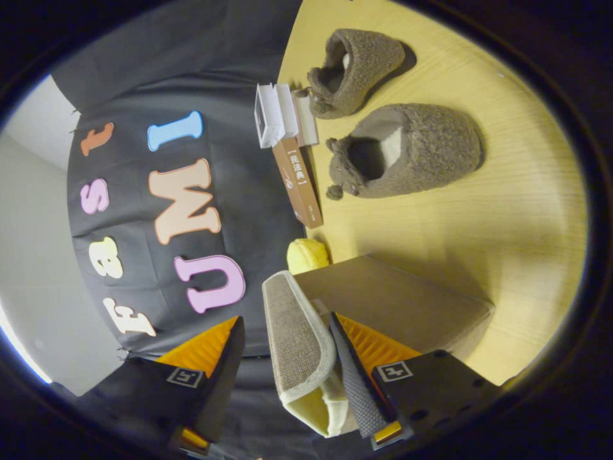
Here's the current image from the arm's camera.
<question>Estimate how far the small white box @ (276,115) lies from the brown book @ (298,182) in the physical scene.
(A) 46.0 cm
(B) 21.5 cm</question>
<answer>(B)</answer>
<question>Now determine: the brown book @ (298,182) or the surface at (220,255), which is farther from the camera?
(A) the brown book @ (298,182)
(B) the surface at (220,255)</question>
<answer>(B)</answer>
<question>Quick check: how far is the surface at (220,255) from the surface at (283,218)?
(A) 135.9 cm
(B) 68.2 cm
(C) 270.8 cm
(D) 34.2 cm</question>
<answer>(D)</answer>
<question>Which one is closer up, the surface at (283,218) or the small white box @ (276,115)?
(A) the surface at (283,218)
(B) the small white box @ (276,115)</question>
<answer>(B)</answer>
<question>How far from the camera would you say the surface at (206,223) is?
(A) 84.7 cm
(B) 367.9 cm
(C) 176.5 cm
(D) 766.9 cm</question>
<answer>(A)</answer>
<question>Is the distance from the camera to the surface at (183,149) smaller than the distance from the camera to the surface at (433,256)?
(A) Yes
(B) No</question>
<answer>(B)</answer>
